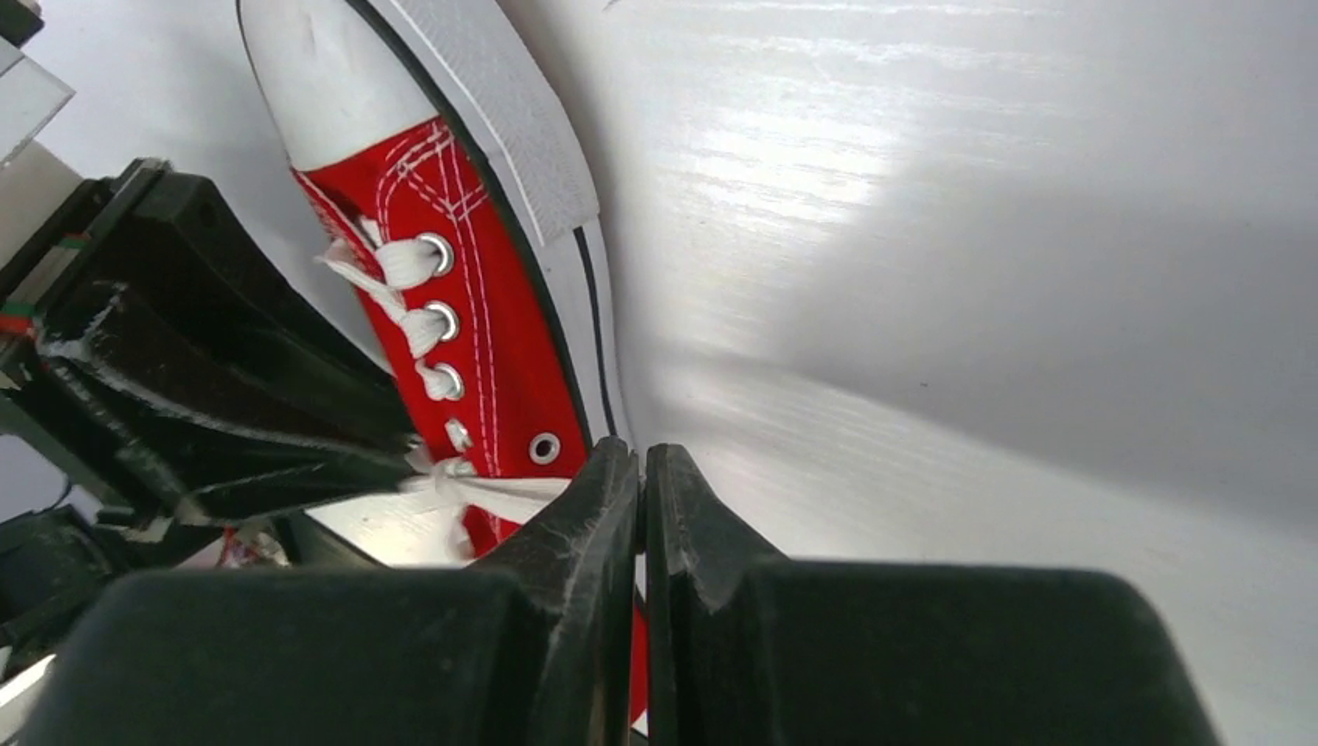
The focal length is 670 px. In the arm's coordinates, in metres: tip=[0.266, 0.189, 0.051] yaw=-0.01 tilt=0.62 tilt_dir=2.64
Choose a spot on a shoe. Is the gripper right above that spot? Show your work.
Shoe: pixel (437, 162)
Where the gripper would land: (728, 363)
Gap right in the image ≈ -0.059 m
Gap up in the image ≈ 0.053 m
Image right, in the arm's axes = (cos(yaw), sin(yaw)) = (cos(-0.01), sin(-0.01)) = (1.000, -0.010)
Image up, in the arm's axes = (-sin(yaw), cos(yaw)) = (0.010, 1.000)
Move = gap right × image right + gap up × image up = -0.059 × (1.000, -0.010) + 0.053 × (0.010, 1.000) = (-0.058, 0.054) m
Goal = tip + move = (0.266, 0.189) + (-0.058, 0.054) = (0.208, 0.243) m
Length of the move = √((-0.058)² + 0.054²) = 0.079 m
Lined up (within 0.02 m)? 0.079 ≥ 0.02, so no
